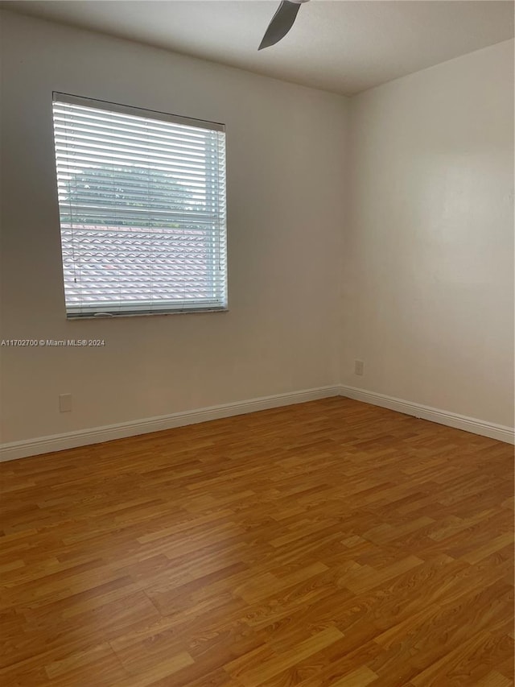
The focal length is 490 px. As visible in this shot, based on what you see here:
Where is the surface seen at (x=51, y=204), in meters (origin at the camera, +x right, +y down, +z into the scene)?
(-1.31, -0.89, 3.14)

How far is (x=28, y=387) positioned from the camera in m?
3.20

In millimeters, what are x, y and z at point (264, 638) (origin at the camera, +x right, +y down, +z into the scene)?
(23, 984, 1649)

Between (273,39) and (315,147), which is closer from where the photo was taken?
(273,39)

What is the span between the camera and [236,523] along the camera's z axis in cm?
238

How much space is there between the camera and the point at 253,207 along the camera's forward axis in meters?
4.00

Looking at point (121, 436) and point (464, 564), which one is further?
point (121, 436)

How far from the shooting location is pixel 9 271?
3.06 metres

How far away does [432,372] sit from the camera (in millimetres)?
3957

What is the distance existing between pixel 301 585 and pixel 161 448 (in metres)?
1.70

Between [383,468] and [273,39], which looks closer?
[273,39]

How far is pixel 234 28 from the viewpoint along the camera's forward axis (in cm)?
306

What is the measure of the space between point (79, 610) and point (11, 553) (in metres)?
0.55

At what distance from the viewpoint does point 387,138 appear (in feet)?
13.6

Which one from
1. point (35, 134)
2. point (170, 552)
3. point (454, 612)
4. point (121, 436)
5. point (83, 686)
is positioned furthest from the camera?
point (121, 436)

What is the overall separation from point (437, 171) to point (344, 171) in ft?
3.27

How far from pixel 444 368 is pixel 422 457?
939 millimetres

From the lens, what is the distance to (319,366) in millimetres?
4652

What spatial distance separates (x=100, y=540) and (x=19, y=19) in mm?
2975

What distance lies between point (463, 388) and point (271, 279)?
1.75m

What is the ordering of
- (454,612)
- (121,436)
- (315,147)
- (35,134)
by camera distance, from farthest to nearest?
(315,147) → (121,436) → (35,134) → (454,612)

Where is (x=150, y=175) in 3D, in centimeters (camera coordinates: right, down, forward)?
(-76, -119, 350)

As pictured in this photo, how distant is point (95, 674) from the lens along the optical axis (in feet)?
4.91
